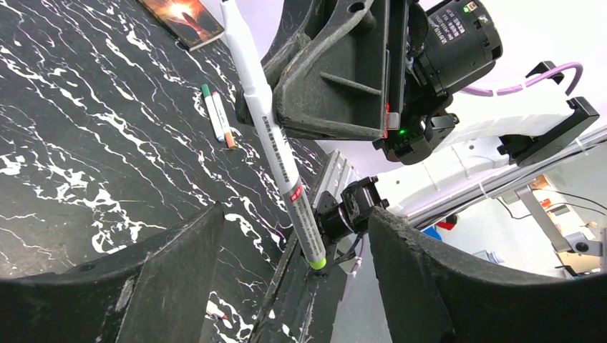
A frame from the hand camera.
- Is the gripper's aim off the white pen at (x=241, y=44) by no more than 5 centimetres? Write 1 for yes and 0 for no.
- 0
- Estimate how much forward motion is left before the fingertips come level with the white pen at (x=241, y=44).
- Ignoring sideways offset, the white pen at (x=241, y=44) is ahead of the fingertips along the gripper's axis by 1.1 centimetres.
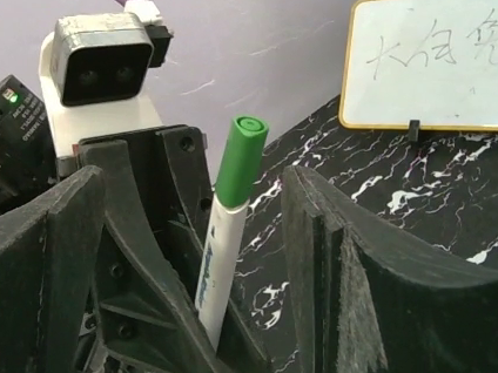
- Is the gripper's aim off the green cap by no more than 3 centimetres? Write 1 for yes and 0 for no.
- 1
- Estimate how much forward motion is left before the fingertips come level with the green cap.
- Ignoring sideways offset, the green cap is ahead of the fingertips along the gripper's axis by 1.7 centimetres.
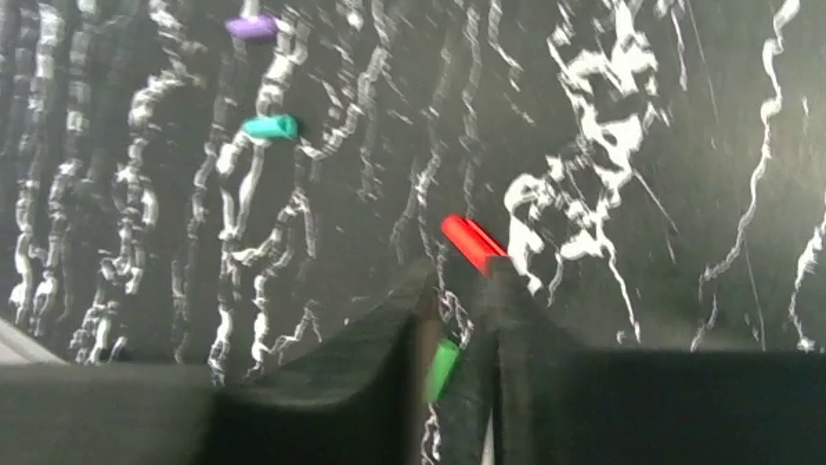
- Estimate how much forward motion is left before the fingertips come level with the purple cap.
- Ignoring sideways offset, the purple cap is ahead of the fingertips along the gripper's axis by 23.8 centimetres.
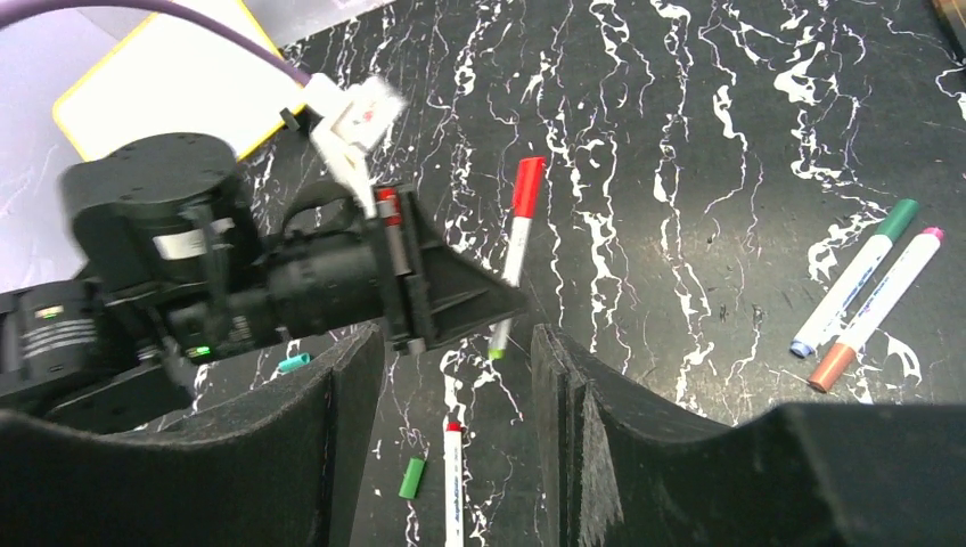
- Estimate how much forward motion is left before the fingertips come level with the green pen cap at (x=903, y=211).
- Ignoring sideways offset, the green pen cap at (x=903, y=211) is ahead of the fingertips along the gripper's axis by 14.8 centimetres.
